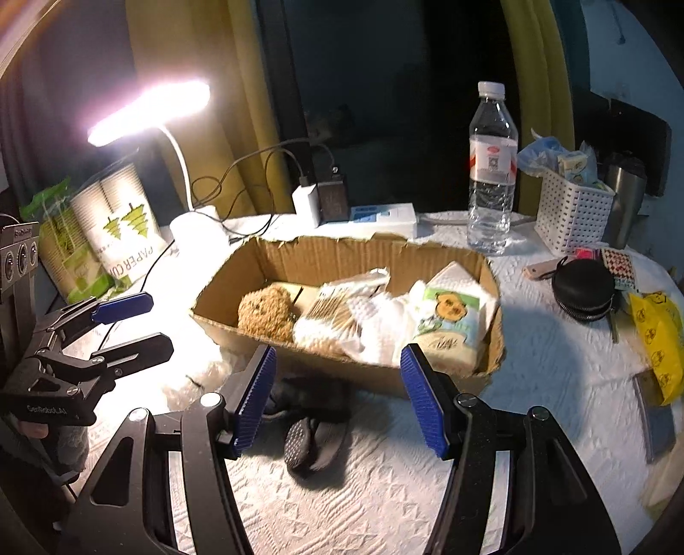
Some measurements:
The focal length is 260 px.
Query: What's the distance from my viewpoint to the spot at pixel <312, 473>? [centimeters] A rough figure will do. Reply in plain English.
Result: The estimated depth of the spot at pixel <312, 473> from the camera is 15 centimeters.
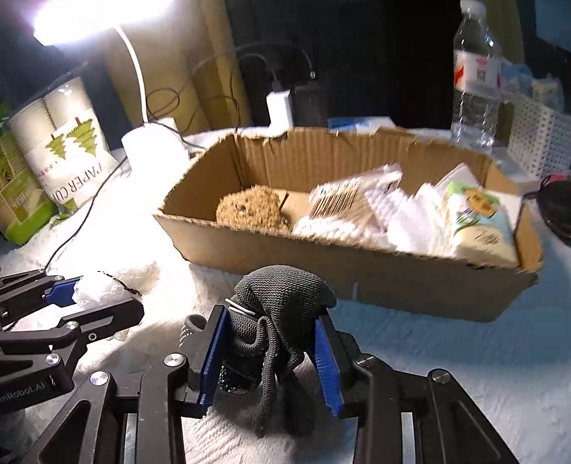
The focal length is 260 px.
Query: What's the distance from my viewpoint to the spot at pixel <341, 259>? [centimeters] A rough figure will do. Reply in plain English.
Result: The estimated depth of the spot at pixel <341, 259> from the camera is 13 centimeters.
